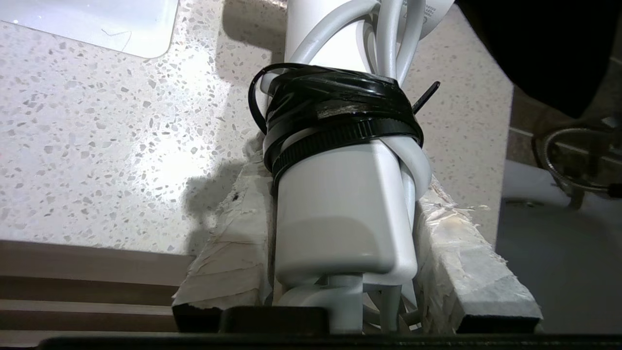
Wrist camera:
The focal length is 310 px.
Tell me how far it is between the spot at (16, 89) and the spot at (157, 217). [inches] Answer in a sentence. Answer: Taking depth into account, the spot at (16, 89) and the spot at (157, 217) are 4.5 in apart.
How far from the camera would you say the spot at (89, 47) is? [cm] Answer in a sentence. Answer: The spot at (89, 47) is at a depth of 20.5 cm.
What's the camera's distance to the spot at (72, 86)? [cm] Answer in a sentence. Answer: From the viewpoint of this photo, the spot at (72, 86) is 19.9 cm away.
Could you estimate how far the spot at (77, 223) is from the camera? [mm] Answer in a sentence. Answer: The z-distance from the camera to the spot at (77, 223) is 195 mm.
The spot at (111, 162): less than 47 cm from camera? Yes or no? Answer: Yes
